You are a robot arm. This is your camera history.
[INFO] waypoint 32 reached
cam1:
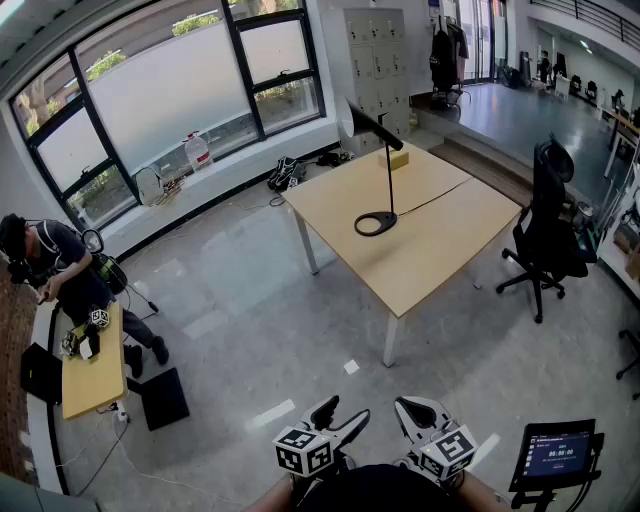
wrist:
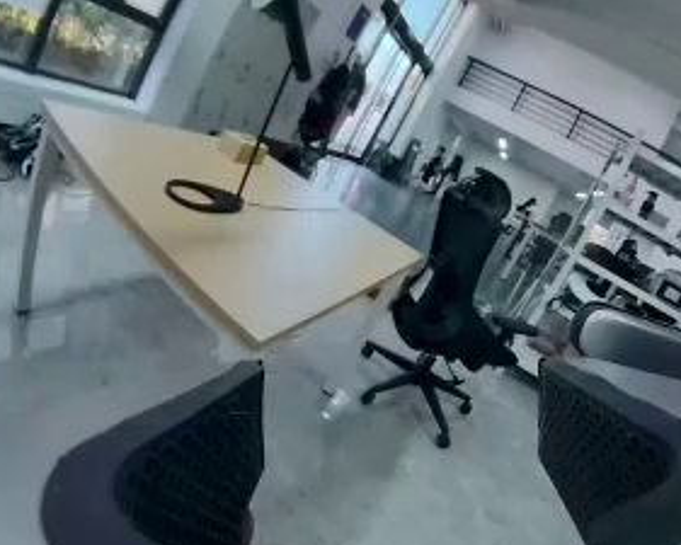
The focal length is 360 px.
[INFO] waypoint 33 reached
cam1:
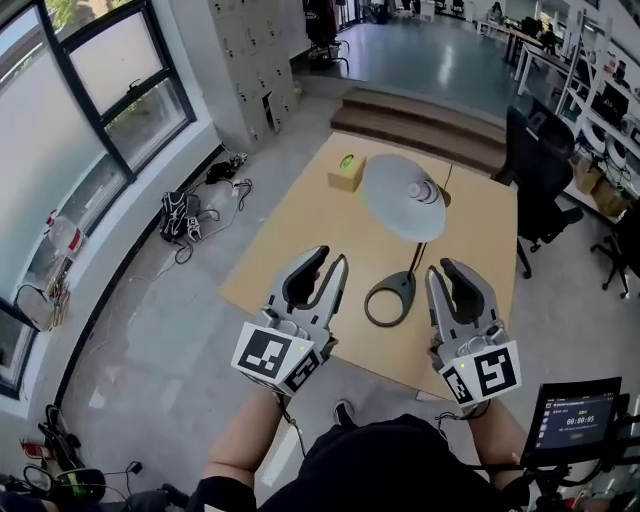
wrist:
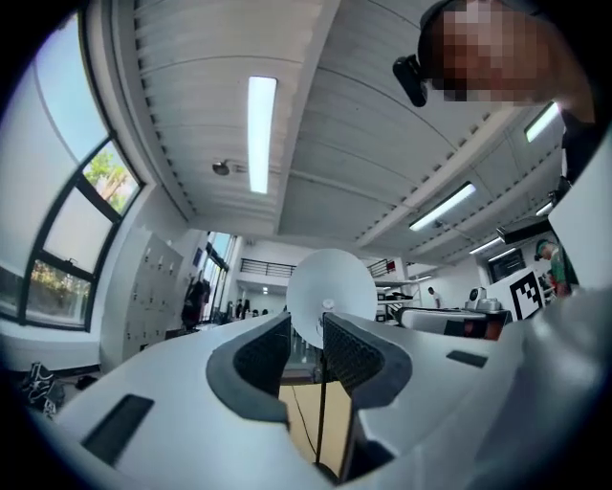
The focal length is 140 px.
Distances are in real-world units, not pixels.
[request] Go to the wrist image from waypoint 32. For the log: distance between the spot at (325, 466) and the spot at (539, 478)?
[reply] Approx. 1.09 metres.
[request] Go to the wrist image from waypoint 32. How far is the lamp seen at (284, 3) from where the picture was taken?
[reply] Approx. 0.64 metres.
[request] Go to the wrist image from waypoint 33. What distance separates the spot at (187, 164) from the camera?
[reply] Approx. 1.49 metres.
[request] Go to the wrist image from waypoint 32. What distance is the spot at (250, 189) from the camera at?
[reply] Approx. 1.12 metres.
